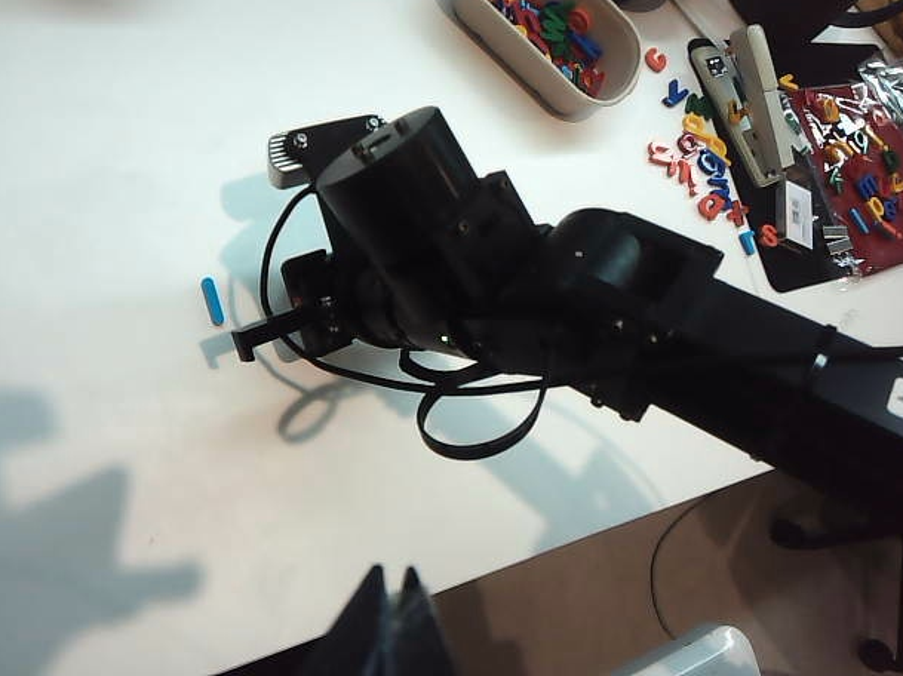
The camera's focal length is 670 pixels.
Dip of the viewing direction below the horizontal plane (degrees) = 62 degrees
